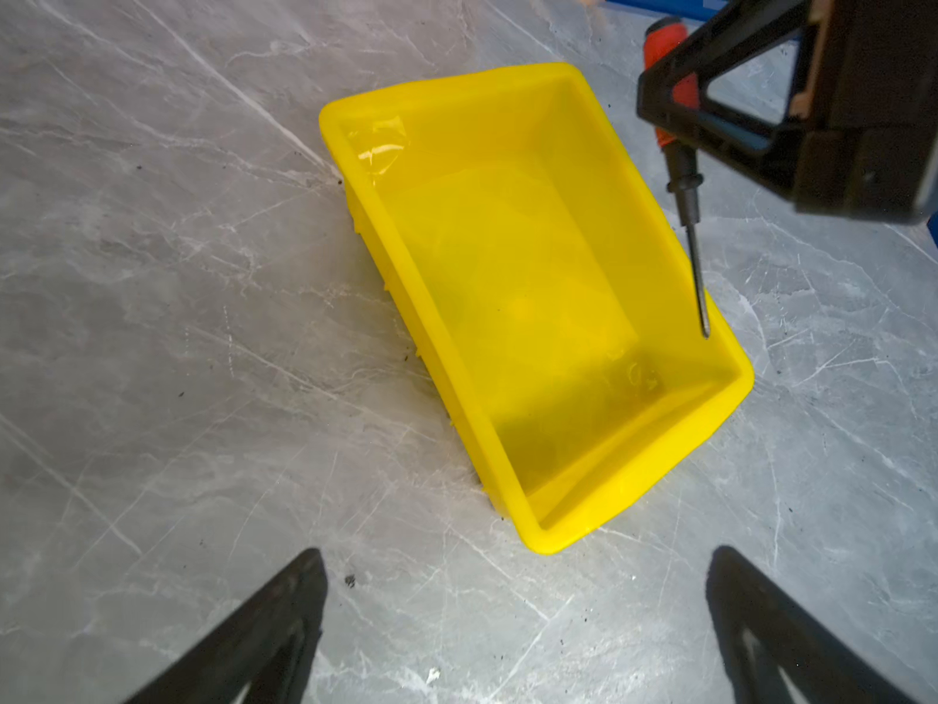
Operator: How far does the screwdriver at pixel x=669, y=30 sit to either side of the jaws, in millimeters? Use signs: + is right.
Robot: 61
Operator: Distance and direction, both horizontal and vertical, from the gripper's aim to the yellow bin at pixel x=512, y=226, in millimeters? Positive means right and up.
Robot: -4, 27
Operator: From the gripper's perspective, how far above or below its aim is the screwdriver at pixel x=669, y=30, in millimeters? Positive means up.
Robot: 122
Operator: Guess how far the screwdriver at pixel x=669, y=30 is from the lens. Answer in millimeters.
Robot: 159
